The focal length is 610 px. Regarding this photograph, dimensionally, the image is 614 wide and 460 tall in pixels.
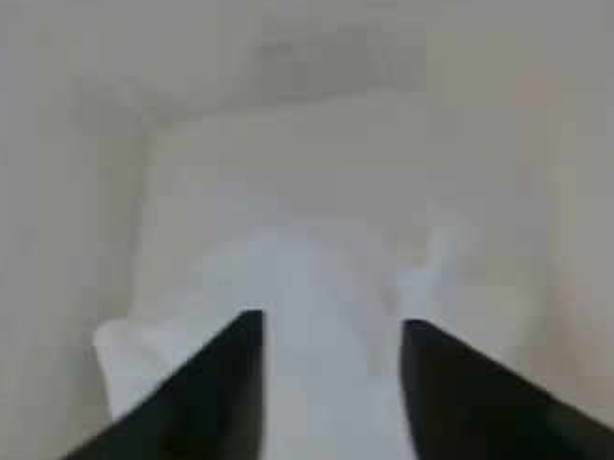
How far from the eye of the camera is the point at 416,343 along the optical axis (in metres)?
0.101

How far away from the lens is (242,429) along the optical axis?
7.3 centimetres

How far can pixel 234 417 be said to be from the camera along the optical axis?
6.9cm

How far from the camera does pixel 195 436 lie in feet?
0.205

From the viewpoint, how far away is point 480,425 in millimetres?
74

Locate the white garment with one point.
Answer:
[315,279]

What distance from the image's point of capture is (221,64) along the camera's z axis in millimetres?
354

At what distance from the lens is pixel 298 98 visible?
1.275ft

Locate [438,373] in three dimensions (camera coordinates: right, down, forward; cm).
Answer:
(1.9, 2.0, 8.6)

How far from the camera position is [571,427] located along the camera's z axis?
0.068 metres

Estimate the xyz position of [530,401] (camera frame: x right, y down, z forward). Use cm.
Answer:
(2.7, 2.1, 7.4)
